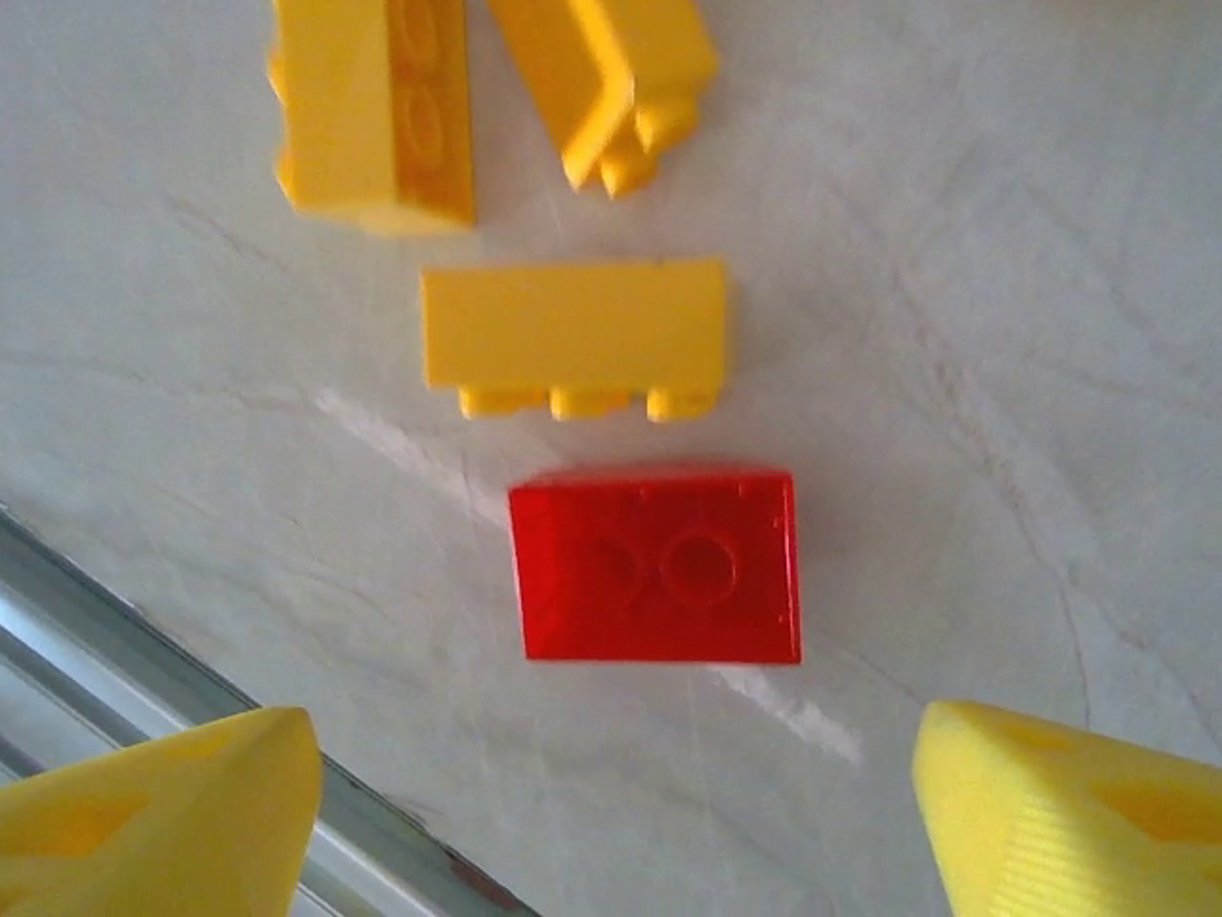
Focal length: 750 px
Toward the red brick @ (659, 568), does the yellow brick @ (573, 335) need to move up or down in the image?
Down.
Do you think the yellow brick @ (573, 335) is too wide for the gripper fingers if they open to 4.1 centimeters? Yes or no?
No.
